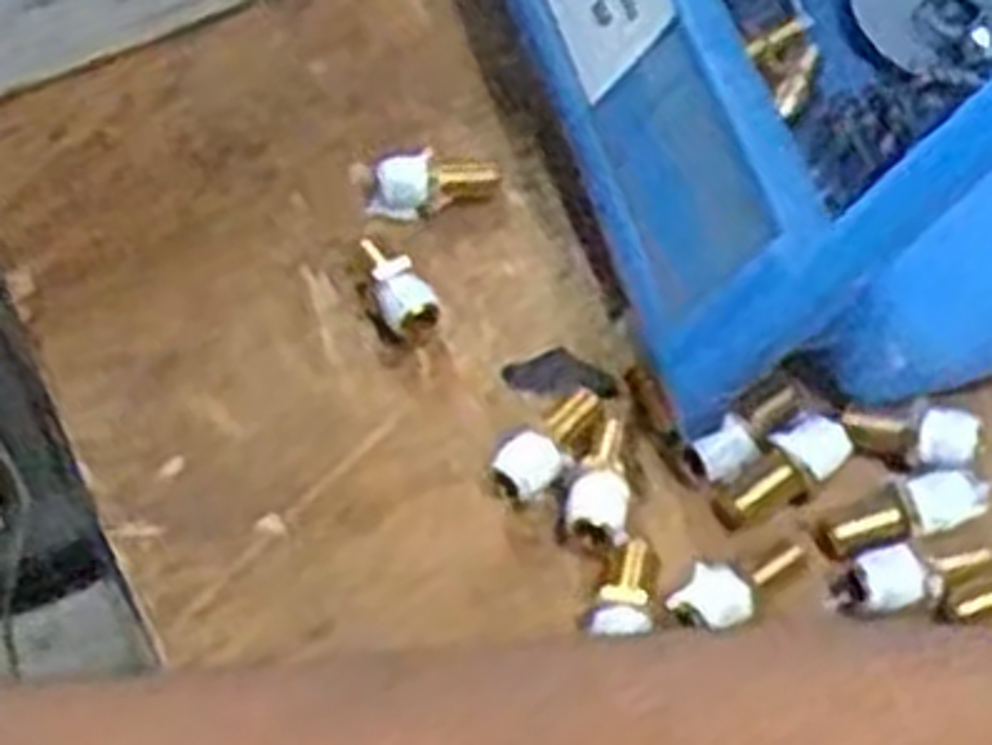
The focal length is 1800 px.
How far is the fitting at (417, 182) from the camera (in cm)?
41.1
